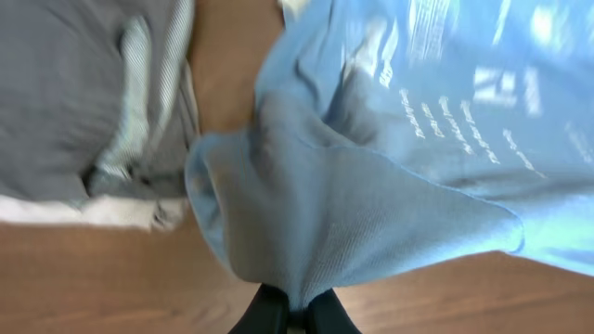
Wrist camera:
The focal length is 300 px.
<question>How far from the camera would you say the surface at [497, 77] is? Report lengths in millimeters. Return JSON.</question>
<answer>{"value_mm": 341}</answer>
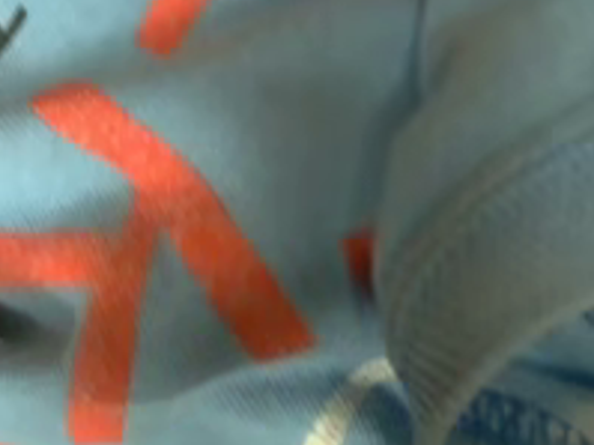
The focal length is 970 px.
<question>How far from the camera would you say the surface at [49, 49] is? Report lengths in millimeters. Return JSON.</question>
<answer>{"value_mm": 132}</answer>
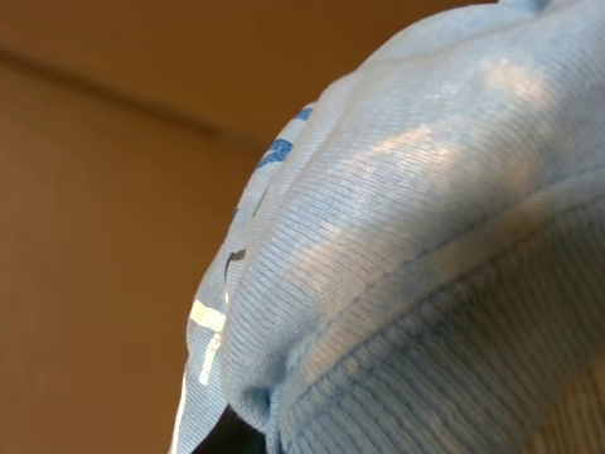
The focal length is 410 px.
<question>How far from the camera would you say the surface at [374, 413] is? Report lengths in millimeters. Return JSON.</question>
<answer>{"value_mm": 64}</answer>
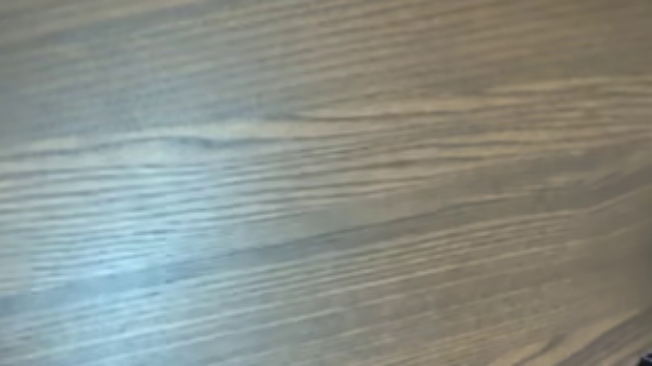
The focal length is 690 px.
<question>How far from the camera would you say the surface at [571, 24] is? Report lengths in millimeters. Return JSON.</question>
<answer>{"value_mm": 514}</answer>
